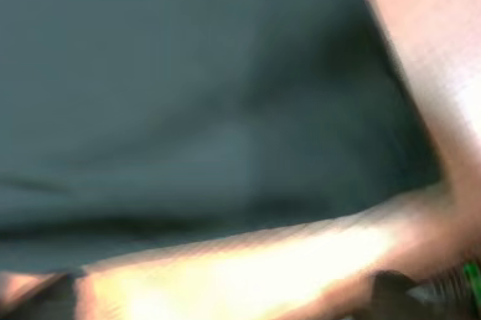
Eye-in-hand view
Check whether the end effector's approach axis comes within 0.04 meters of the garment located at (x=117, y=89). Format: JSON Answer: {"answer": false}
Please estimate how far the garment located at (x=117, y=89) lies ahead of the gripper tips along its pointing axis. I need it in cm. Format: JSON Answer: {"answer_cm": 14.4}
